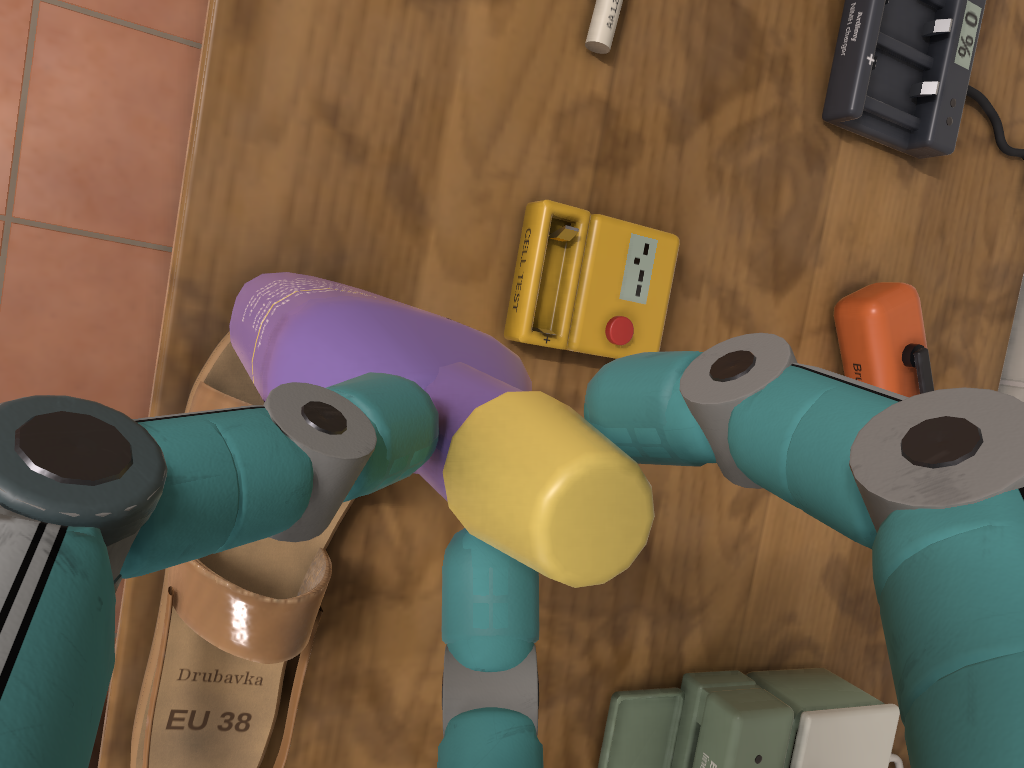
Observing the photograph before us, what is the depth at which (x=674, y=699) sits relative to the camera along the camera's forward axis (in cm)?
49.9

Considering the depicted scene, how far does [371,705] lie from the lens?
41.0 cm

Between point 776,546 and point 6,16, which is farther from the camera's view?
point 6,16

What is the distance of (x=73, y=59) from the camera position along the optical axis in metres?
1.05

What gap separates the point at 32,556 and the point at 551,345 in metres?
0.34

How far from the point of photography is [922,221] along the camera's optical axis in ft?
1.78

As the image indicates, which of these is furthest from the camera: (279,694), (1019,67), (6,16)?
(6,16)

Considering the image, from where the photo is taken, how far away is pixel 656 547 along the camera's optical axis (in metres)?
0.48

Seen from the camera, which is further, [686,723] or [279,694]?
[686,723]

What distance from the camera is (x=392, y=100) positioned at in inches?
14.60

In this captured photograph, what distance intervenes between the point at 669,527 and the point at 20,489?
43.5 cm

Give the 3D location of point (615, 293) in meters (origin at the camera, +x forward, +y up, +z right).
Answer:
(0.413, 0.049, 0.056)

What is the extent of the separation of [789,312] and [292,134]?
329 millimetres

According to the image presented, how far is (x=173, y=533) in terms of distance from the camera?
0.10 metres

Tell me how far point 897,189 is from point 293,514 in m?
0.53

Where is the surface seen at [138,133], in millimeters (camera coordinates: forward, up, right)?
(1092, 361, -538)

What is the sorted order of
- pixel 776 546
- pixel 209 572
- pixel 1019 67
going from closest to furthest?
pixel 209 572
pixel 776 546
pixel 1019 67

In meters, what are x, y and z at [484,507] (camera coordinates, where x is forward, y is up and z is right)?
(0.137, -0.022, -0.005)

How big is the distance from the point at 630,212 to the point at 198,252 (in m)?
0.23

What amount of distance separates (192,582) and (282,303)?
0.14 metres

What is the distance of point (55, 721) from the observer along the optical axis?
0.07 metres

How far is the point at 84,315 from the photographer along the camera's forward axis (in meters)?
1.09

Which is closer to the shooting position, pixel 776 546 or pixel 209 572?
pixel 209 572
